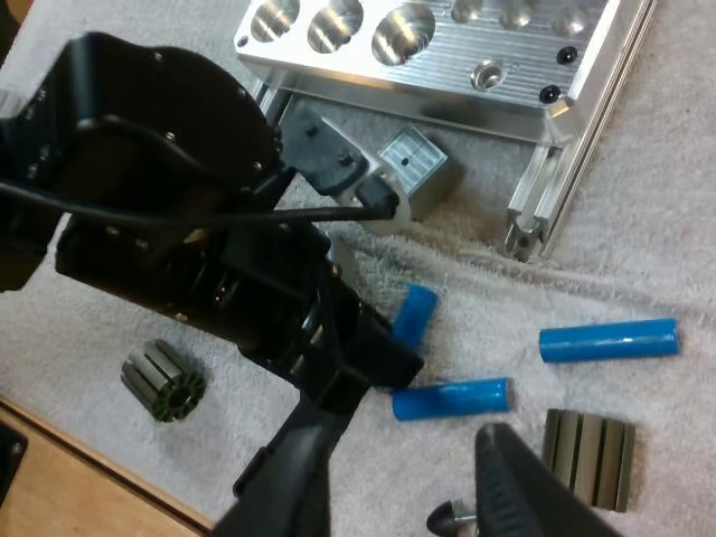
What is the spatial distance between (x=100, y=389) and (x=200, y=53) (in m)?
0.283

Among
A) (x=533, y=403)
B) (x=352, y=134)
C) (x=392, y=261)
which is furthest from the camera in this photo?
(x=352, y=134)

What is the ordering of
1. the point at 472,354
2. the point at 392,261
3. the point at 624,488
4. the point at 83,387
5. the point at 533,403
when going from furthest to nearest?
the point at 83,387 → the point at 392,261 → the point at 472,354 → the point at 533,403 → the point at 624,488

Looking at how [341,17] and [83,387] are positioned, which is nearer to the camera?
[341,17]

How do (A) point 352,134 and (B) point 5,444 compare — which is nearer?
(A) point 352,134

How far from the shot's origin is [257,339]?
322 mm

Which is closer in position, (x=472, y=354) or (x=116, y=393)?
(x=472, y=354)

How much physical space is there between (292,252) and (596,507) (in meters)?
0.179

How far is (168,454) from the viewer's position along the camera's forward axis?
1.508ft

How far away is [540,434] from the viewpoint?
0.352 metres

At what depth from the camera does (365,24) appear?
41.6 cm

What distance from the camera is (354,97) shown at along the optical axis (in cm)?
43.6

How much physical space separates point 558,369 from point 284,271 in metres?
0.154

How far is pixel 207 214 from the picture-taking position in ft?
0.836

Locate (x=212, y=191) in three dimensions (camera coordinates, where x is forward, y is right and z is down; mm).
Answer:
(252, -57, -33)

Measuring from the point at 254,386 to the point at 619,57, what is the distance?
29.2 cm

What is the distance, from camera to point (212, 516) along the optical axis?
430 millimetres

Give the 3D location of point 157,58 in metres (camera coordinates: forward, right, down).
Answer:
(0.247, -0.075, -0.080)

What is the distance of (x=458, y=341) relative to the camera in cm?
38.8

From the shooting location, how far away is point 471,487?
1.181 ft

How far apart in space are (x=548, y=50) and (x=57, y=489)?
442 millimetres

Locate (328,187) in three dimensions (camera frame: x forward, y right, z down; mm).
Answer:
(273, -16, -37)

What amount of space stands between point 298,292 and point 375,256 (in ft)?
0.405
